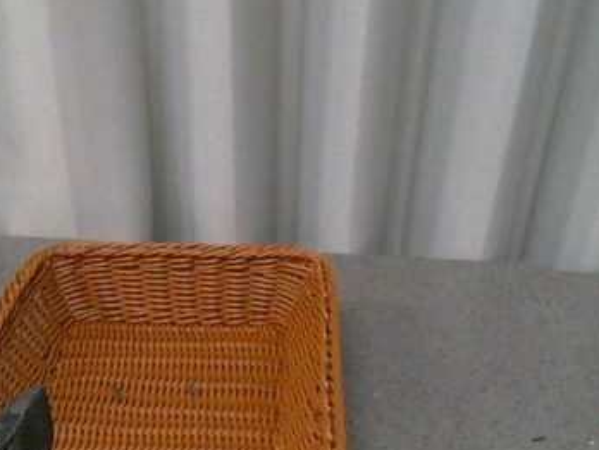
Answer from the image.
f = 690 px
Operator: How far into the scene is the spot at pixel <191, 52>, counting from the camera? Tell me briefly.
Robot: 61.9cm from the camera.
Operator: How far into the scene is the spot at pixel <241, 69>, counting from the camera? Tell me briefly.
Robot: 62.0cm from the camera.
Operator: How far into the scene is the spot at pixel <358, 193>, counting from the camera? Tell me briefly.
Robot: 67.8cm from the camera.
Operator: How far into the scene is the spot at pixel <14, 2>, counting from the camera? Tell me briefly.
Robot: 58.8cm from the camera.
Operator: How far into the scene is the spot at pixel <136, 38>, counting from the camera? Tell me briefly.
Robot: 62.3cm from the camera.
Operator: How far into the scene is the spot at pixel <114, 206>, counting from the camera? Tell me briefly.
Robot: 68.8cm from the camera.
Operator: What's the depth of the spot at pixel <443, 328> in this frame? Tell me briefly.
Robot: Around 59.7cm.
